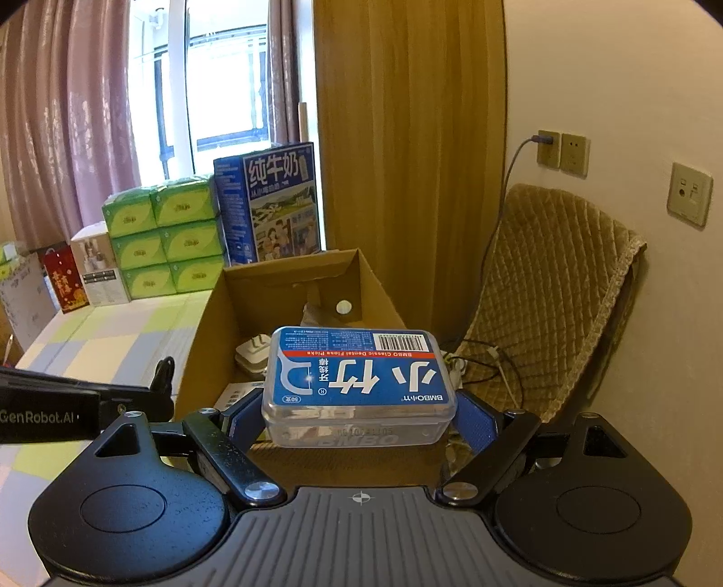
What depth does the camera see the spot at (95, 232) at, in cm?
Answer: 57.4 cm
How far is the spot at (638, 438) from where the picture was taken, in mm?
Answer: 471 mm
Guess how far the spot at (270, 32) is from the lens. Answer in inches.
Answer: 42.4 in
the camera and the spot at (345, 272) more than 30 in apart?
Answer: nope
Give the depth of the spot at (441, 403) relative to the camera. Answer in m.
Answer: 0.124 m
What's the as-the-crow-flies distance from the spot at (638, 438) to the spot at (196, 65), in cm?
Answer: 341.1 cm
